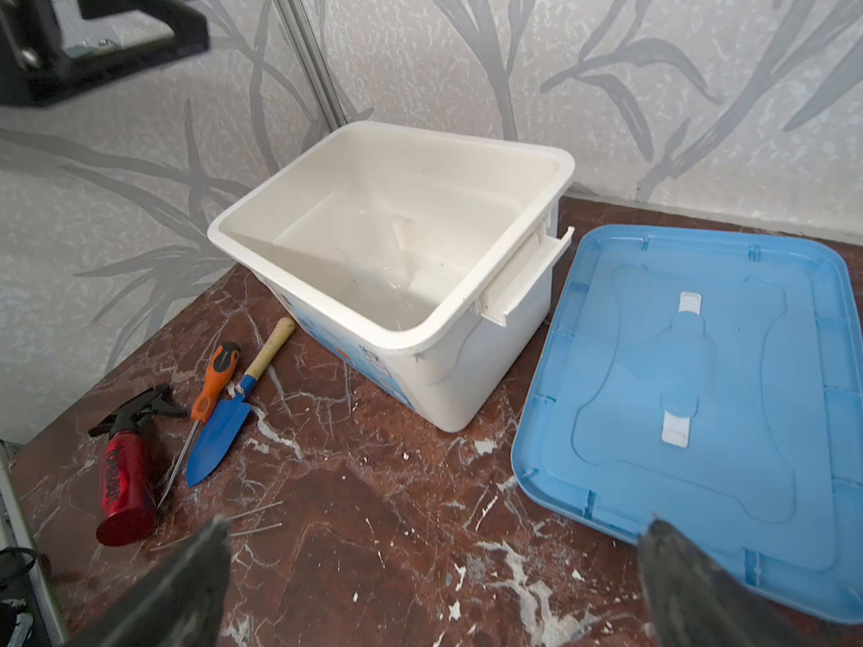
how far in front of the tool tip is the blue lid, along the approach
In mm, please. ~208 mm
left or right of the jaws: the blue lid Right
